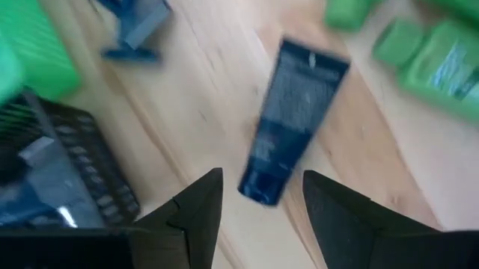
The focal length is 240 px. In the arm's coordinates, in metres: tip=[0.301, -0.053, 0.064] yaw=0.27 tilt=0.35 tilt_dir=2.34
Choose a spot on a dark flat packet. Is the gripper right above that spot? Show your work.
Dark flat packet: at (291, 122)
Going straight down, the gripper lands at: (269, 166)
Error right in the image ~ 0.013 m
Error up in the image ~ 0.025 m
Image right, in the arm's axes = (cos(yaw), sin(yaw)) = (cos(0.27), sin(0.27)) = (0.964, 0.267)
Image up, in the arm's axes = (-sin(yaw), cos(yaw)) = (-0.267, 0.964)
Move = error right * image right + error up * image up = 0.013 * (0.964, 0.267) + 0.025 * (-0.267, 0.964) = (0.006, 0.028) m
Target = tip + move = (0.301, -0.053) + (0.006, 0.028) = (0.307, -0.025) m
Distance to move = sqrt(0.006**2 + 0.028**2) = 0.029 m
Lined up (within 0.02 m)? 0.029 >= 0.02, so no
